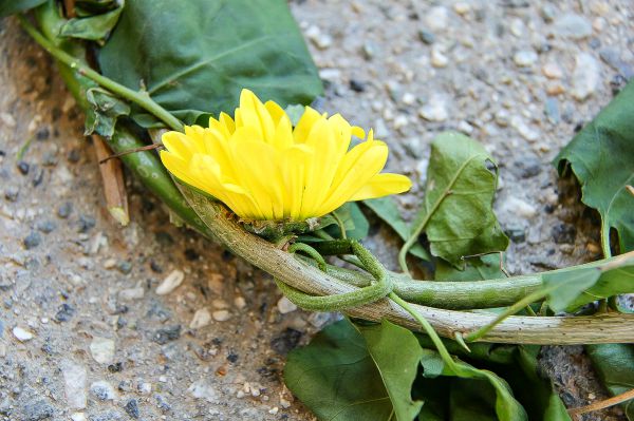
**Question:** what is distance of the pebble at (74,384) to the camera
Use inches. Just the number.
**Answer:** 9.7

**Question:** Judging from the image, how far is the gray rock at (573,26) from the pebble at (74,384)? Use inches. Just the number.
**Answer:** 5.4

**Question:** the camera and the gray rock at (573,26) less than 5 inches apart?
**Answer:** nope

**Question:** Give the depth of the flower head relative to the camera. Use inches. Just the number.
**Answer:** 8.8

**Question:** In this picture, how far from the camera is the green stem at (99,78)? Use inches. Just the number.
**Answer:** 10.1

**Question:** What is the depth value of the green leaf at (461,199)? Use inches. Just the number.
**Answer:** 10.2

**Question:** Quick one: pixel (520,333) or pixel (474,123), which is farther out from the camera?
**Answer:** pixel (474,123)

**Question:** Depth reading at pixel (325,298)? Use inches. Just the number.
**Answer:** 9.2

